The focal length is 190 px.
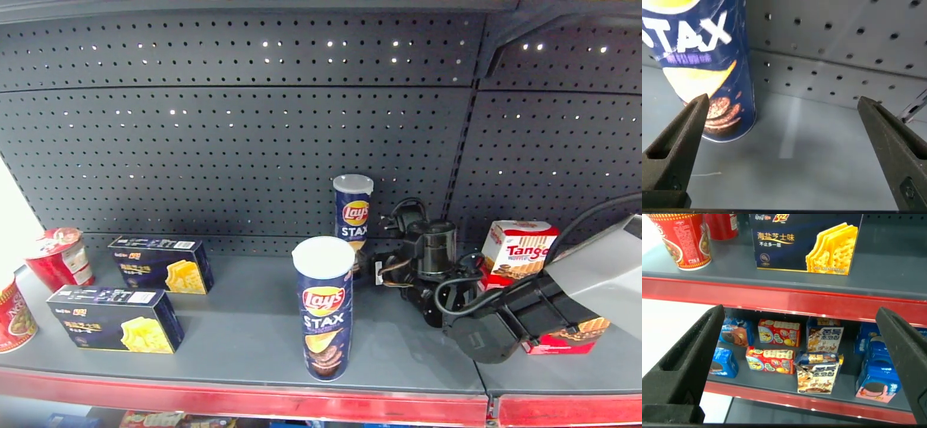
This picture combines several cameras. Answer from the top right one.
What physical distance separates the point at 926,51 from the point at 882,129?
0.096 m

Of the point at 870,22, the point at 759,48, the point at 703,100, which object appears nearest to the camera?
the point at 703,100

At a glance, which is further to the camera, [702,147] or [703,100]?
[702,147]

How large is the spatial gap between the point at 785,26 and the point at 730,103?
3.03 inches

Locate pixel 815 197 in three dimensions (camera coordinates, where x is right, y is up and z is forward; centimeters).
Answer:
(2.6, -7.6, 16.4)

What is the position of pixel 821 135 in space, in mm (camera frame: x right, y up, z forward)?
(37, -28, 197)

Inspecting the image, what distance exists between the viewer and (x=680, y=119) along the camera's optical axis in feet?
0.297

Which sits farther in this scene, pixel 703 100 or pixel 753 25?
pixel 753 25

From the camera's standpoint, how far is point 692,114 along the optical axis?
0.307 ft

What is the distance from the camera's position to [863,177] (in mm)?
176

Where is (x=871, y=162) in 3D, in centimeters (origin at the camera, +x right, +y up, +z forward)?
(8.1, -5.1, 18.5)

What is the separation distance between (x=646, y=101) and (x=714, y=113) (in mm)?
123

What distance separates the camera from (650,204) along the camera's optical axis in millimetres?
54

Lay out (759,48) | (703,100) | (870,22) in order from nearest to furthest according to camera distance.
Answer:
(703,100) → (870,22) → (759,48)

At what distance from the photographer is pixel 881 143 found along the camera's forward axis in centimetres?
9.8

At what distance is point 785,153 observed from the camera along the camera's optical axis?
185mm

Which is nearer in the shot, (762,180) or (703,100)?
(703,100)

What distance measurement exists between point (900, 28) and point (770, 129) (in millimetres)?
136

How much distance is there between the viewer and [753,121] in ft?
0.636

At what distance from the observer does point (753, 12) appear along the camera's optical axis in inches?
5.98

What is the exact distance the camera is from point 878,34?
0.147 m

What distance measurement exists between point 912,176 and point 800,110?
0.137 metres

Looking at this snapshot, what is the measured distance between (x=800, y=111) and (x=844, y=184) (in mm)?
80
